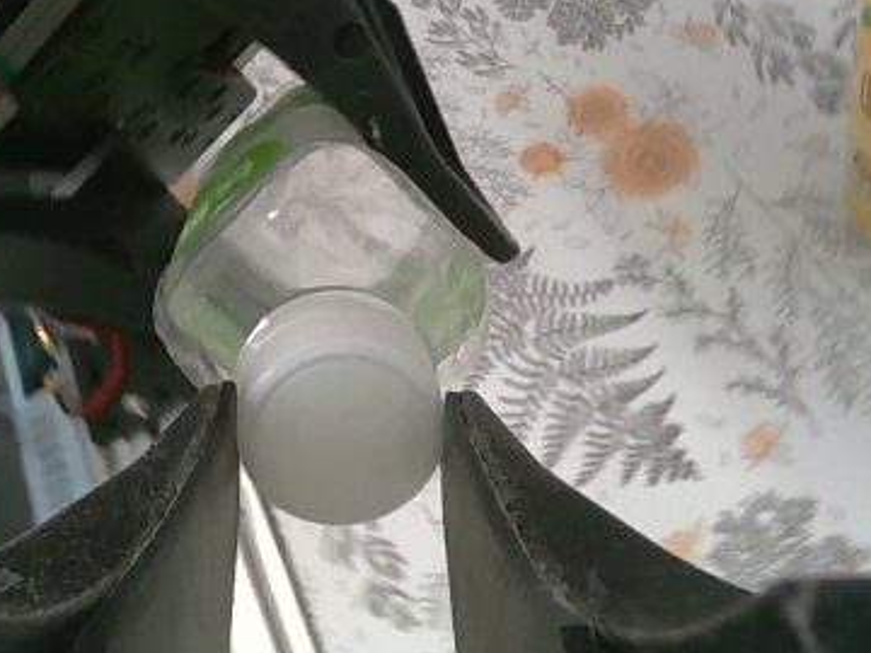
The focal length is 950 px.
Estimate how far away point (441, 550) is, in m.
0.44
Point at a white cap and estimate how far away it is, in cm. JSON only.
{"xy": [335, 373], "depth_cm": 14.2}
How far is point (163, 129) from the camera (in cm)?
23.3
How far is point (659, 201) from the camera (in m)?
0.47
